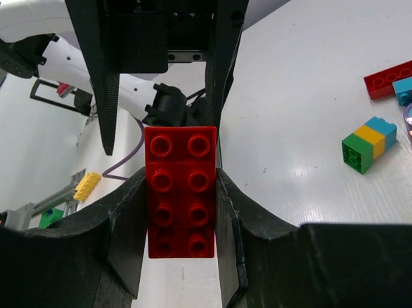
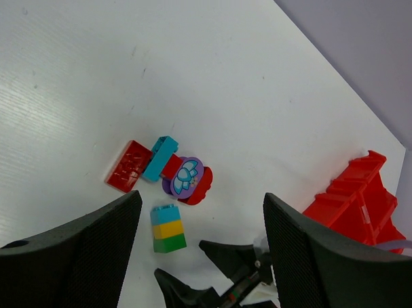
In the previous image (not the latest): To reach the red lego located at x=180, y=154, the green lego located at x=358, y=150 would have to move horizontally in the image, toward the left.
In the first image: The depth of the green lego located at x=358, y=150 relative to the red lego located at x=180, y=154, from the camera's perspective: farther.
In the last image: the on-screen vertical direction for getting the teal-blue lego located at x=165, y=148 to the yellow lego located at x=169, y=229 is down
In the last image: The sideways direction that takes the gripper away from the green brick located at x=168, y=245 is right.
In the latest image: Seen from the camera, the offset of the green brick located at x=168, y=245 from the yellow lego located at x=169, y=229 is 0.1 inches to the left, 0.8 inches down and 0.1 inches back.
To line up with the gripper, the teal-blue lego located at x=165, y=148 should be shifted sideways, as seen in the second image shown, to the right.
